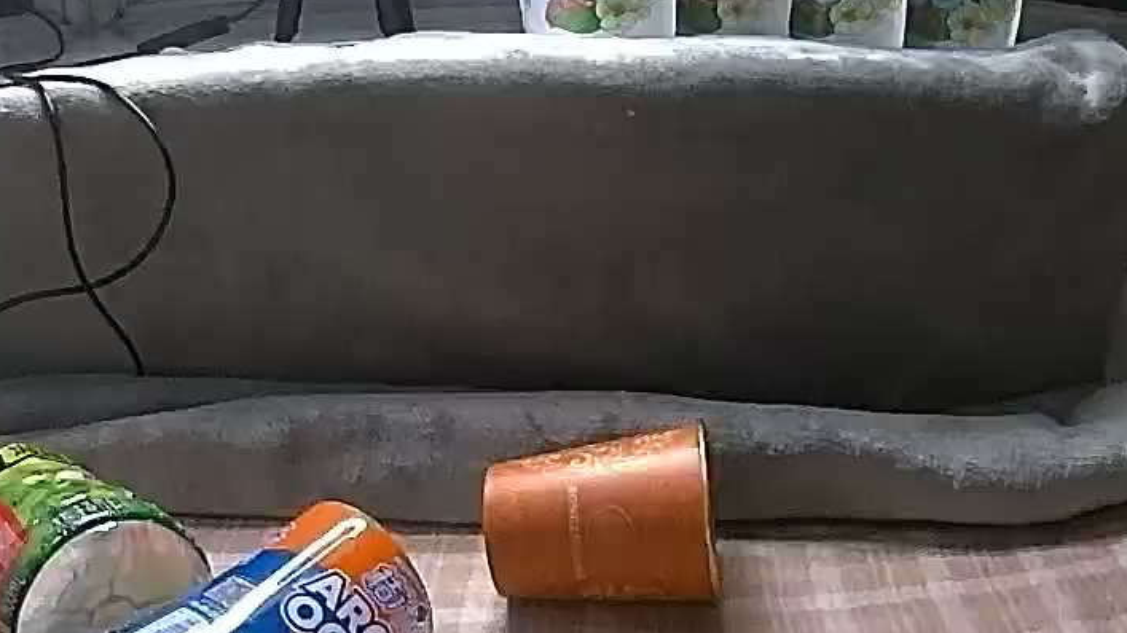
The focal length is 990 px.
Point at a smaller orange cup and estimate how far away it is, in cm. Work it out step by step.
Location: (593, 518)
Opposite edges: (483, 535), (709, 511)
Size in the image = √((709 − 483)² + (535 − 511)²) = 227 px
True size ≈ 8.4 cm
Distance from the camera = focal length × true size ÷ size in the image = 990 × 8.4 ÷ 227 = 36.6 cm
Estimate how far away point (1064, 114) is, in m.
0.40
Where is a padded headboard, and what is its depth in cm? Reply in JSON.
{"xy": [824, 224], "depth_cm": 42.6}
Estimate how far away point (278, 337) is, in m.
0.45
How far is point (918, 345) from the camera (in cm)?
44.7
